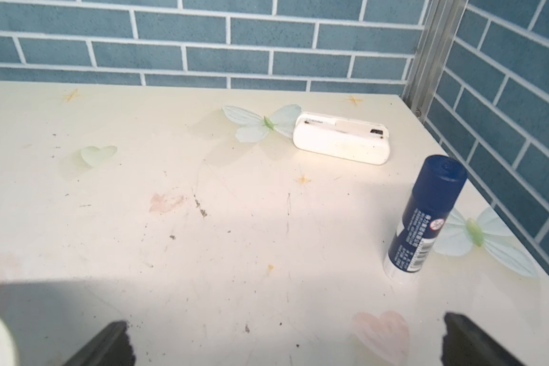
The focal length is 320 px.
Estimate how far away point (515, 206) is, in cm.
35.3
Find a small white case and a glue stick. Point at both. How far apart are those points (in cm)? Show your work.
Small white case: at (340, 144), depth ≈ 34.1 cm
Glue stick: at (421, 217), depth ≈ 20.5 cm
Offset across the image ≈ 5.0 cm
Depth offset = 34.1 − 20.5 = 13.6 cm
Total distance = √(offset across the image² + depth offset²) = √(5.0² + 13.6²) = 14.5 cm
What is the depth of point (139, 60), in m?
0.46
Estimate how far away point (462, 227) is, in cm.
28.7
